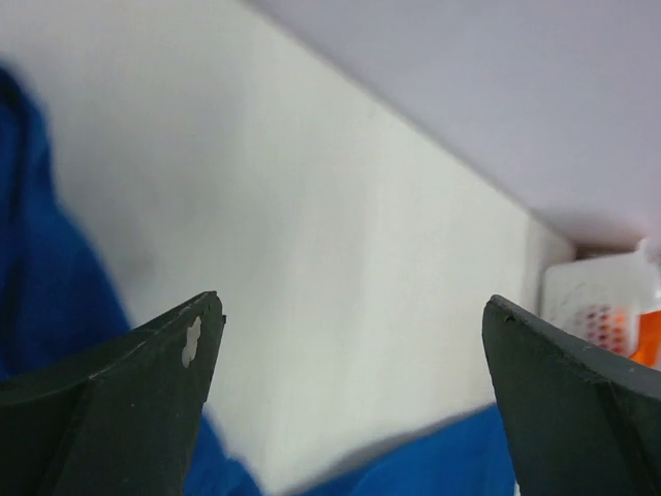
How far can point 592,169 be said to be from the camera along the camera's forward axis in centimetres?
33.9

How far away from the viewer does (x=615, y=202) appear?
41.6cm

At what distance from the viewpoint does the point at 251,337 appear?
7.89 inches

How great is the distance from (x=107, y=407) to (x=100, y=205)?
8.7 centimetres

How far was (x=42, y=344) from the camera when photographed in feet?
0.451

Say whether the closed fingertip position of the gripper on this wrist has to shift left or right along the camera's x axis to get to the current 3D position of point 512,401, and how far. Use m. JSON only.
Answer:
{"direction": "right", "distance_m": 0.043}

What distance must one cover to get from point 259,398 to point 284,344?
0.027 metres

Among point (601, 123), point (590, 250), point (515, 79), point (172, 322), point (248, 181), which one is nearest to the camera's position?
point (172, 322)

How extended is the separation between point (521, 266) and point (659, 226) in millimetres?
172

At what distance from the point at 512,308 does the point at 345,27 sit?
0.486 ft

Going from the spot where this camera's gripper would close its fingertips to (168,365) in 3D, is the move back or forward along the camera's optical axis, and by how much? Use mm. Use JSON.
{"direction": "back", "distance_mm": 40}

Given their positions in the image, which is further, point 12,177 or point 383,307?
point 383,307

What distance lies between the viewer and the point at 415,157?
11.66 inches

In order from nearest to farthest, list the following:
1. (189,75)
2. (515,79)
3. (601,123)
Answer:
(189,75) < (515,79) < (601,123)

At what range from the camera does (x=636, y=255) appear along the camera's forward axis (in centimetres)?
44.3

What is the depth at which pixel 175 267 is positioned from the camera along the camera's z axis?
6.72 inches

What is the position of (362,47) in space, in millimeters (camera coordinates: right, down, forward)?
(15, -97, 215)

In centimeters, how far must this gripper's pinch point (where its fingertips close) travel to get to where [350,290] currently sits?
10.3

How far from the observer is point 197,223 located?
17.7 cm

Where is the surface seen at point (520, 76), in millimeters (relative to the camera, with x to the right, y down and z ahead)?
(96, -87, 221)

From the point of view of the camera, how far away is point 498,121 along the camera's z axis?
0.896 ft

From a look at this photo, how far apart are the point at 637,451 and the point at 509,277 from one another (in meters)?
0.405

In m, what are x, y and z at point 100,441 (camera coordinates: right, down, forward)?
(-0.041, 0.035, 0.081)

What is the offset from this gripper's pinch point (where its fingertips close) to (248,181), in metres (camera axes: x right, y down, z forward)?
(-0.041, -0.048, 0.045)

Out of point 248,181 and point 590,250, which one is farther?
point 590,250

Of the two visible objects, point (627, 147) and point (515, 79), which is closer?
point (515, 79)

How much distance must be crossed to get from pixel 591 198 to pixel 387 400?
28.7cm
